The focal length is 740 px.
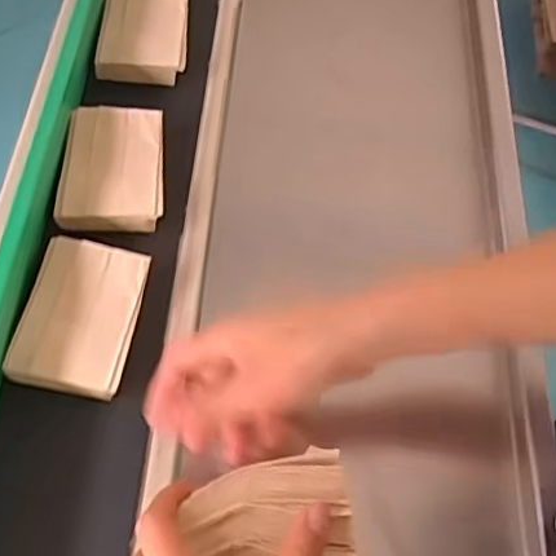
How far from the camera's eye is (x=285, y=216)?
4.023 ft

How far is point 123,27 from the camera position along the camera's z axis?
0.64 metres

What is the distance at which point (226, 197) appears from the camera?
46.75 inches

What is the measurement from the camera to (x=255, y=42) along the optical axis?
1.02 meters

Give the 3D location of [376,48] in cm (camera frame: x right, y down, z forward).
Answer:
(14.3, -33.4, 103.8)

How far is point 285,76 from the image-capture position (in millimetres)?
1064

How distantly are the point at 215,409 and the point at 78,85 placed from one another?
33.0 cm

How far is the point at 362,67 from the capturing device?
1.06 m

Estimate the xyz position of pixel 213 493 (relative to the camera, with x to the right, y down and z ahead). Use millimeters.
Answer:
(-36, 118, 424)

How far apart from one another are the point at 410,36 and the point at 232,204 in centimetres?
38.2

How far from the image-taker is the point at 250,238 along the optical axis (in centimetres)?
123.4

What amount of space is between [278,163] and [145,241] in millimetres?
619

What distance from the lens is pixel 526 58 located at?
168.5 cm

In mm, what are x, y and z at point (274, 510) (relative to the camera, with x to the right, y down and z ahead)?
(-2, 126, 422)

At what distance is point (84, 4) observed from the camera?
2.121ft
